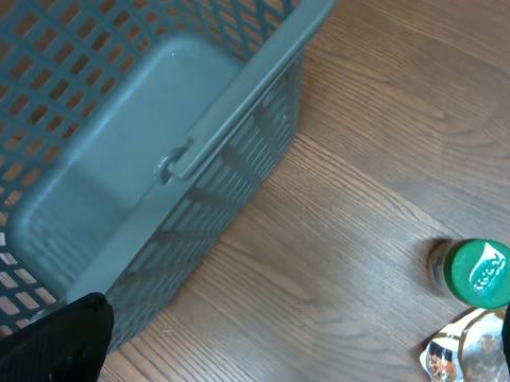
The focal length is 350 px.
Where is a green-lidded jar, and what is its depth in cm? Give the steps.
Location: (473, 265)
Opposite edges: (475, 239), (475, 306)
Size in the image = 306 - 239 = 67 px
Real size ≈ 6.2 cm
Distance from the camera = focal length * real size / size in the image = 350 * 6.2 / 67 = 32.4 cm
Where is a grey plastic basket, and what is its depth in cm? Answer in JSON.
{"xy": [129, 100], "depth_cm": 44.5}
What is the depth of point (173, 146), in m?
0.432
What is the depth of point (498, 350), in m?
0.376
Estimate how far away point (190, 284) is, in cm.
43.2
